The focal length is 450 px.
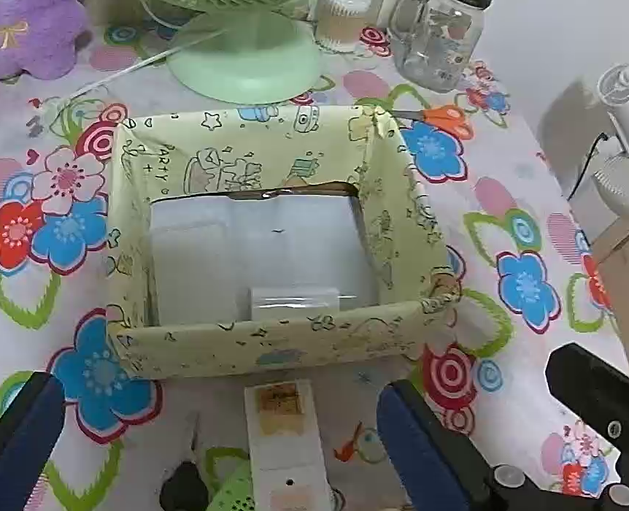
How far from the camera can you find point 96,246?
0.321 metres

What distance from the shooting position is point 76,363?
276 mm

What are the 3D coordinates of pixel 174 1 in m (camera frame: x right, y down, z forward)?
(-0.107, -0.212, 0.316)

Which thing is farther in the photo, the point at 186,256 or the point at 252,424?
the point at 186,256

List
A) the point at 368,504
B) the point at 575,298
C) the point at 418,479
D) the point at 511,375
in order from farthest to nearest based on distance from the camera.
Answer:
the point at 575,298
the point at 511,375
the point at 368,504
the point at 418,479

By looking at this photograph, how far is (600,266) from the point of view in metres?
1.305

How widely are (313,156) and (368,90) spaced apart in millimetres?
198

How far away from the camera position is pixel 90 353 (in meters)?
0.282

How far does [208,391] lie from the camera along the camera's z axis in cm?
29.1

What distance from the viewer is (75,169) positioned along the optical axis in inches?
13.88

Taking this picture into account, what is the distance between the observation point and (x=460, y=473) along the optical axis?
8.0 cm

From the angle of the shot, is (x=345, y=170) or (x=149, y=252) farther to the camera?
(x=345, y=170)

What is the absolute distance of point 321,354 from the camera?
0.894ft

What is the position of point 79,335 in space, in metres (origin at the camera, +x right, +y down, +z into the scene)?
(-0.167, 0.059, 0.286)

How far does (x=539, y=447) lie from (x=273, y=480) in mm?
235

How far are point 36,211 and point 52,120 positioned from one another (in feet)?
0.367

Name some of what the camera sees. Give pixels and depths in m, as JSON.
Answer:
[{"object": "long white remote", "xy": [282, 471], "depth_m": 0.245}, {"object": "white charger", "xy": [292, 305], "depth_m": 0.276}, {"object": "black key", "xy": [185, 488], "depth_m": 0.252}, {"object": "pale yellow cartoon-print box", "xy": [271, 344], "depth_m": 0.237}, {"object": "flat white block", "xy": [190, 271], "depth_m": 0.290}]

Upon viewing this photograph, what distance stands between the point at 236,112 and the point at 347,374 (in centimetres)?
20.0
